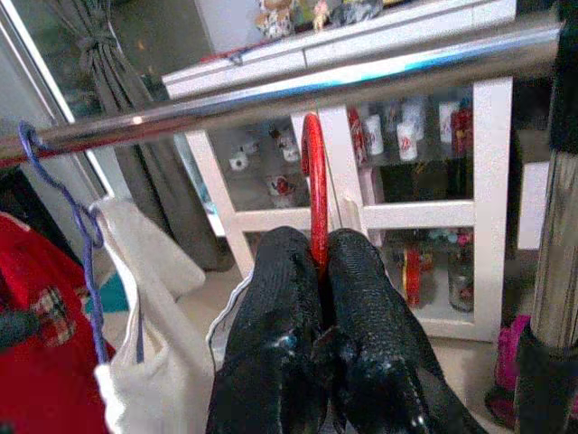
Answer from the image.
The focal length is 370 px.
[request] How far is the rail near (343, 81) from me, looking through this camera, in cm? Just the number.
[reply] 14.7
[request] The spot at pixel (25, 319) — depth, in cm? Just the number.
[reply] 19.2
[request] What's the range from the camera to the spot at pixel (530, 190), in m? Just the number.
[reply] 0.698
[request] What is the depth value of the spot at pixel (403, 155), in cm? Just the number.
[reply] 77.4
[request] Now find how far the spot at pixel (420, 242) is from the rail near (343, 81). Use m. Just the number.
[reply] 0.817
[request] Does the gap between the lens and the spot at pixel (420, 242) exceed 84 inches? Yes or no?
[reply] no
